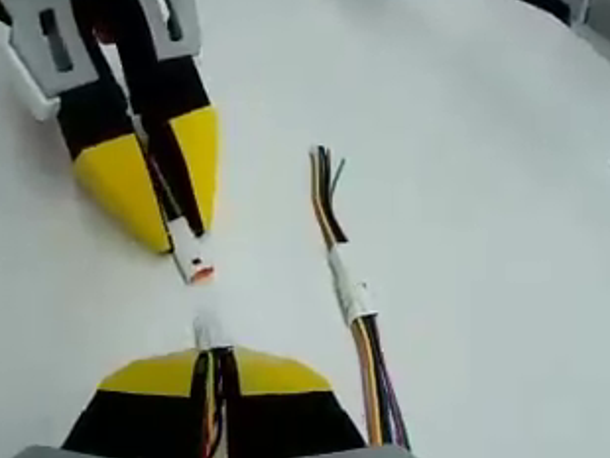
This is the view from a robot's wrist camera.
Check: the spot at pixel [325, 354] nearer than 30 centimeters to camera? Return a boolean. true
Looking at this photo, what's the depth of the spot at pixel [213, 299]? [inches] That's 6 inches.
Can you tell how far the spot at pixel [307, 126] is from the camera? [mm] 235 millimeters, roughly.
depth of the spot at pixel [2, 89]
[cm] About 18 centimeters.
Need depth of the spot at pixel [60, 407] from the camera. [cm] The depth is 11 centimeters.
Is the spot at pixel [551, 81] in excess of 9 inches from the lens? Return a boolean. true
